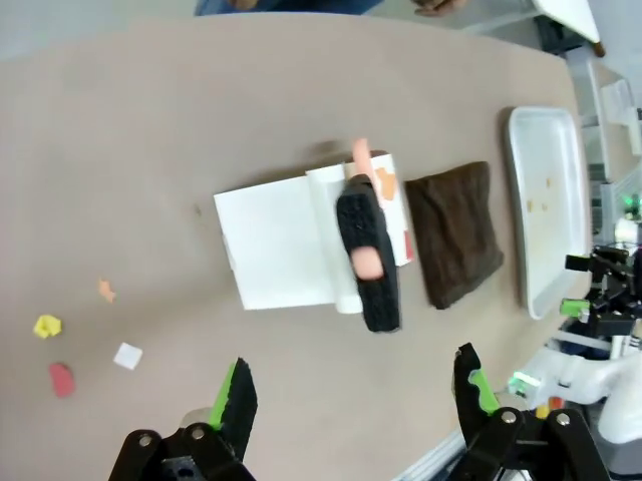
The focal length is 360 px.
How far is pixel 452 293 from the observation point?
43.1cm

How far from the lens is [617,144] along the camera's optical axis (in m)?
1.444

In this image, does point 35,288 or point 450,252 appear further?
point 450,252

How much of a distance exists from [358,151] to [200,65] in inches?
6.14

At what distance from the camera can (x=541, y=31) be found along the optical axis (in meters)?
2.522

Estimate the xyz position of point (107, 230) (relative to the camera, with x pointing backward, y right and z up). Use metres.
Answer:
(-0.250, -0.165, 0.012)

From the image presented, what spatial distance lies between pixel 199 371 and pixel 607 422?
819 millimetres

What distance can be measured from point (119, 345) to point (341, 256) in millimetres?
194

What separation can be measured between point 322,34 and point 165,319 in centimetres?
31.2

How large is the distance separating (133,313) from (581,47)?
3.843m

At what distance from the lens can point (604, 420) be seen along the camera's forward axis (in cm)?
55.9

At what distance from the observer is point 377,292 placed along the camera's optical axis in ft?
0.647

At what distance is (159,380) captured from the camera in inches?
10.95

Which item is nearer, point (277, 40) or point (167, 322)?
point (167, 322)

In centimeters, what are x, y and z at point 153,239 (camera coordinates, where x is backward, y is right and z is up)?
(-27.0, -13.3, 0.5)

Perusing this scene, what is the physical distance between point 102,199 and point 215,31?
176 millimetres

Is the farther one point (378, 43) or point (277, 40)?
point (378, 43)

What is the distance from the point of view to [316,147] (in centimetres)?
33.9

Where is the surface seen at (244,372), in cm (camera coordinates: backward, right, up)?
(-12.2, -2.7, -4.5)

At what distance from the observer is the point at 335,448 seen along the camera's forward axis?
381 millimetres

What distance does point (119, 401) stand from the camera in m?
0.260

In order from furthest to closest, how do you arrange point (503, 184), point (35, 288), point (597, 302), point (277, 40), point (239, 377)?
1. point (503, 184)
2. point (597, 302)
3. point (277, 40)
4. point (35, 288)
5. point (239, 377)

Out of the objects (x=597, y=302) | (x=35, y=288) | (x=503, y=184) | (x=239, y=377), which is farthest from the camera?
(x=503, y=184)
